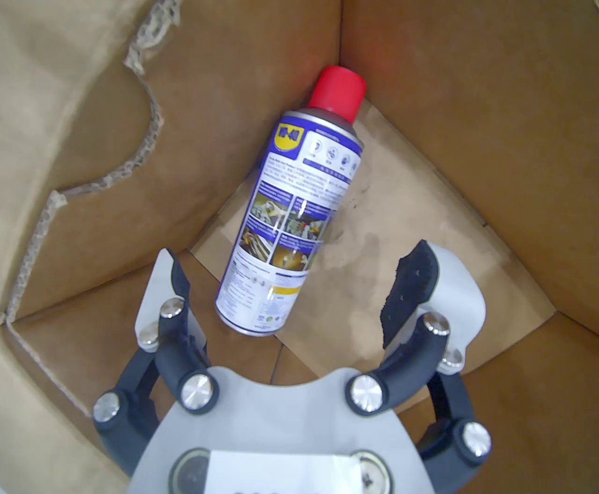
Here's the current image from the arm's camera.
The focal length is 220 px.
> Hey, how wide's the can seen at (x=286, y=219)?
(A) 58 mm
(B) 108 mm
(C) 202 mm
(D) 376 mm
A
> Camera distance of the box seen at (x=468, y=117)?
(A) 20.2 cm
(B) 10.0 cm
B
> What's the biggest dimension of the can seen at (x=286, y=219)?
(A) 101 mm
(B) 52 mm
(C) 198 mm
C
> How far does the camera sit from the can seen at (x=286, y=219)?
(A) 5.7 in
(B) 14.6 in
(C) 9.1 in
A
